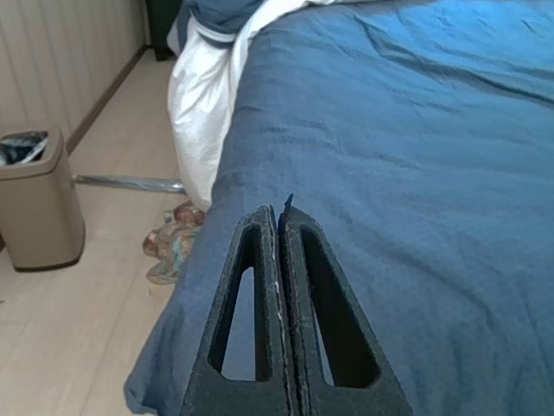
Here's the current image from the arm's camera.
**Question:** Which is further into the scene, the spot at column 389, row 80 or the spot at column 32, row 231? Answer in a sentence.
**Answer:** The spot at column 32, row 231 sits farther back.

**Question:** Distance from camera to the spot at column 51, row 25 minus distance to the spot at column 511, row 69: what is it, in cm? Tell me briefly.
**Answer:** 64.5 centimetres, approximately.

**Question:** Given the spot at column 524, row 261 and the spot at column 113, row 32, return the one farther from the camera. Answer in a sentence.
**Answer:** It's the spot at column 113, row 32.

**Question:** How much distance lies between the spot at column 520, row 224 and the spot at column 511, row 69, point to point, in cm? Tell me briefly.
**Answer:** Straight line: 32.0 centimetres.

**Question:** i need the depth for the spot at column 520, row 224
[cm] Tell me briefly.
**Answer:** 41.2 centimetres, roughly.

